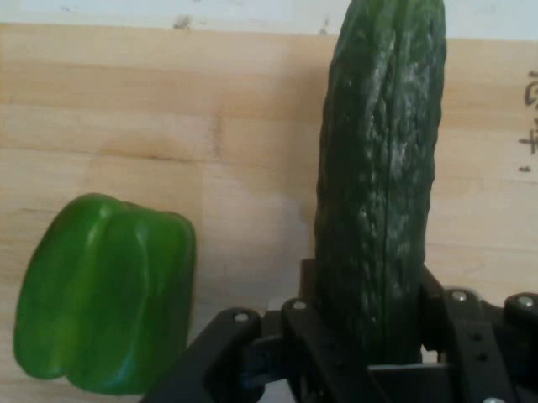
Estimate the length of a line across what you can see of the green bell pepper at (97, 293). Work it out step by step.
Physical size ~ 6.9 cm
Edge pixels: (25, 275), (189, 316)
Apparent size = sqrt((189 - 25)**2 + (316 - 275)**2) = 169 px
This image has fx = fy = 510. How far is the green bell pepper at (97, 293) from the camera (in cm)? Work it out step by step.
Distance = focal length * physical size / apparent size = 510 * 6.9 / 169 = 20.8 cm
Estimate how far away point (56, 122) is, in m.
0.272
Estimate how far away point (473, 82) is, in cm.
25.0
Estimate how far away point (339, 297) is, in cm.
15.1
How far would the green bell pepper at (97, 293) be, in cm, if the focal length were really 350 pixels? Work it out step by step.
Distance = focal length * physical size / apparent size = 350 * 6.9 / 169 = 14.3 cm
